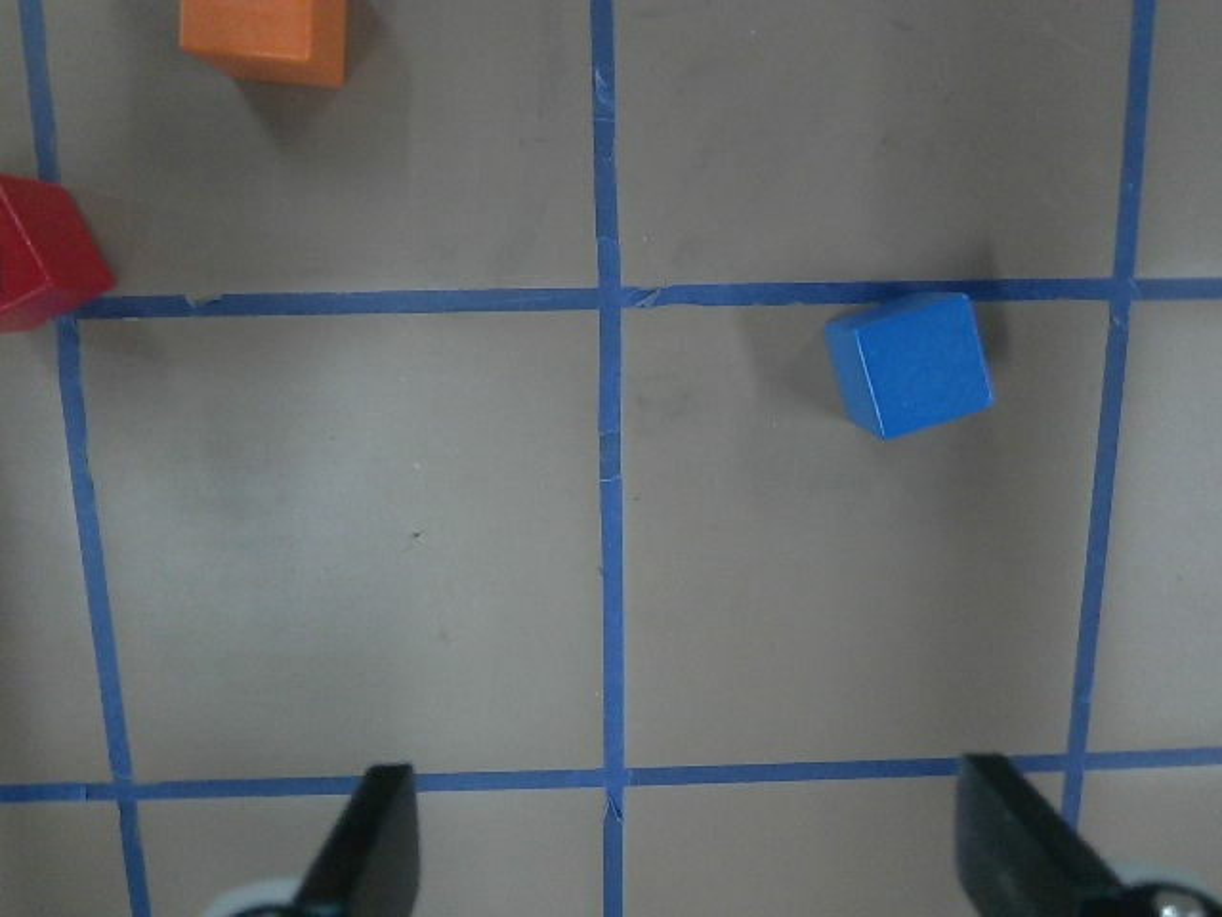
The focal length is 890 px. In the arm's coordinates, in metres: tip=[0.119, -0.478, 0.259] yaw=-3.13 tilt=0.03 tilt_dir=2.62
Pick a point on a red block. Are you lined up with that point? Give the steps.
Red block: pixel (52, 268)
Spot straight below the gripper: (625, 509)
Gap right in the image: about -0.227 m
Gap up in the image: about 0.114 m
Image right, in the arm's axes = (cos(yaw), sin(yaw)) = (cos(-3.13), sin(-3.13)) = (-1.000, -0.012)
Image up, in the arm's axes = (-sin(yaw), cos(yaw)) = (0.012, -1.000)
Move = gap right * image right + gap up * image up = -0.227 * (-1.000, -0.012) + 0.114 * (0.012, -1.000) = (0.228, -0.111) m
Goal = tip + move = (0.119, -0.478) + (0.228, -0.111) = (0.347, -0.589) m
Length of the move = sqrt(0.228^2 + (-0.111)^2) = 0.254 m
Lined up (within 0.02 m)? 0.254 >= 0.02, so no
